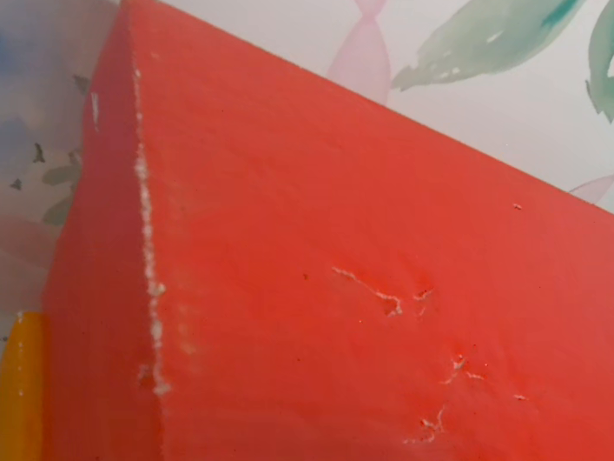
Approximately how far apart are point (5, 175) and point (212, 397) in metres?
0.214

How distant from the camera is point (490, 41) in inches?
10.76

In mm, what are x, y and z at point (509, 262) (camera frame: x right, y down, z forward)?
(66, 10, 182)

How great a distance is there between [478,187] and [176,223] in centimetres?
11.5

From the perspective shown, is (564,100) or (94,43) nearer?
(94,43)

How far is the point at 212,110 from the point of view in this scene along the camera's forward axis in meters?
0.148

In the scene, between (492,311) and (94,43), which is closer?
(492,311)

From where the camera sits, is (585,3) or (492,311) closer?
(492,311)

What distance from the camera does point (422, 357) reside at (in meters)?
0.133

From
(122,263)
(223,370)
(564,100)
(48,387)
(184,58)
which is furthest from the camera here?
(564,100)

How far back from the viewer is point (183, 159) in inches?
5.22

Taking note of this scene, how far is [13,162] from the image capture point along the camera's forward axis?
275mm

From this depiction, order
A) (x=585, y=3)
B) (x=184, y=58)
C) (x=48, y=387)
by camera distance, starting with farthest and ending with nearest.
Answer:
1. (x=585, y=3)
2. (x=48, y=387)
3. (x=184, y=58)

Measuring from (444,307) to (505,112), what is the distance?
0.603 feet

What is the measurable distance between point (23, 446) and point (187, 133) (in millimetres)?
120

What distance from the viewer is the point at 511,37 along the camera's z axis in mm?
274

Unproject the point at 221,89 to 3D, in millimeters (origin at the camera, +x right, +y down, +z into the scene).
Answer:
(-19, -30, 154)

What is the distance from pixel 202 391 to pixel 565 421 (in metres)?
0.105

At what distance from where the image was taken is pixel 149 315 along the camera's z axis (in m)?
0.105

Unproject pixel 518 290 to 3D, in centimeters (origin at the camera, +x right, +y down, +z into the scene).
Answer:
(6.6, 1.7, 17.4)

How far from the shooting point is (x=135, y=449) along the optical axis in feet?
0.334

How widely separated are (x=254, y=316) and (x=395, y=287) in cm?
4.3

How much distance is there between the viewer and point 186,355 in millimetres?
102
